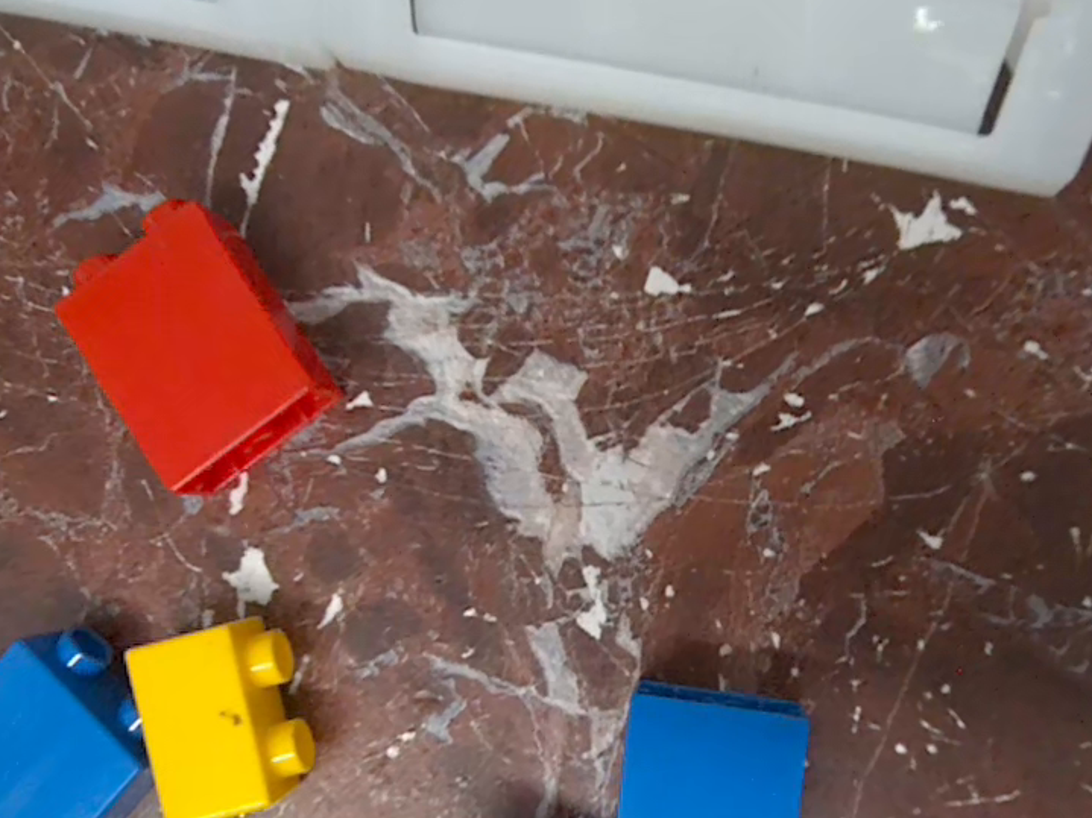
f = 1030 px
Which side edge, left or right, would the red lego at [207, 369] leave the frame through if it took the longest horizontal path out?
Right
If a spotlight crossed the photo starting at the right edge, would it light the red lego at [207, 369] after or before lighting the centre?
After
